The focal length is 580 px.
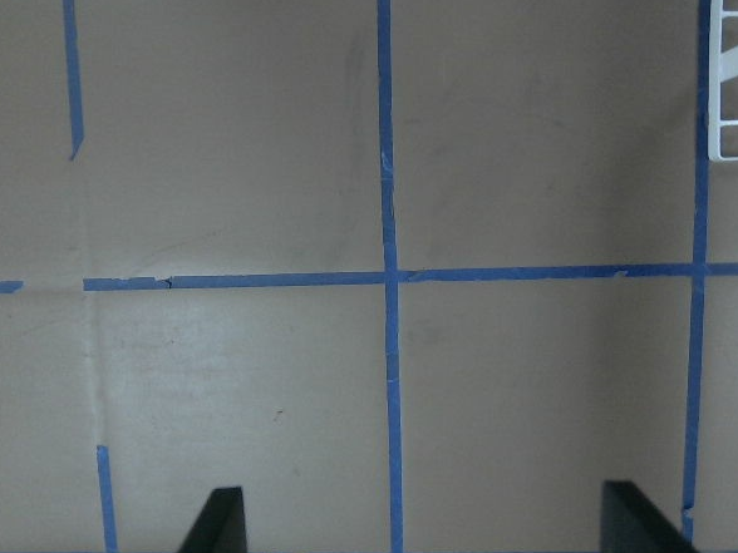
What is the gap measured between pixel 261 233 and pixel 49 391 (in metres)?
0.226

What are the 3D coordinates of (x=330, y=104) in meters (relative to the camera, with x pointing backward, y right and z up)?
(-0.452, -0.029, 0.132)

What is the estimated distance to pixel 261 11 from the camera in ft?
1.468

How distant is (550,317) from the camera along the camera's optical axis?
460 mm

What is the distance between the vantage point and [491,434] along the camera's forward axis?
1.552ft

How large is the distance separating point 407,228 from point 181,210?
0.591 feet

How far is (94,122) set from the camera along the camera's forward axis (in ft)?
1.522

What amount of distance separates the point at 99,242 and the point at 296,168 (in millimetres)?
171

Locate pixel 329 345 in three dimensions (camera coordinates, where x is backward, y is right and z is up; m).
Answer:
(-0.472, -0.032, -0.056)

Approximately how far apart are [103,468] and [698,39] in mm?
583

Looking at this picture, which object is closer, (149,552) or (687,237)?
(687,237)

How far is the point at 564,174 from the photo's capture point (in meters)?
0.448

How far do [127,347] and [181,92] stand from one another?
21.1 cm

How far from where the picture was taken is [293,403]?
18.87 inches

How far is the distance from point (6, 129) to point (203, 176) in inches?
6.42

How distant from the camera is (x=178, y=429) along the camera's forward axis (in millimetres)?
488

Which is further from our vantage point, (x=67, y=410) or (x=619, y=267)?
(x=67, y=410)

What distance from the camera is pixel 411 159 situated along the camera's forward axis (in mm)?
453

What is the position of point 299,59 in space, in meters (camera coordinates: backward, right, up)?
(-0.450, -0.053, 0.166)

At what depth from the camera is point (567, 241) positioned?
45.3 centimetres

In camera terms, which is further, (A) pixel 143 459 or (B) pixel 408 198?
(A) pixel 143 459
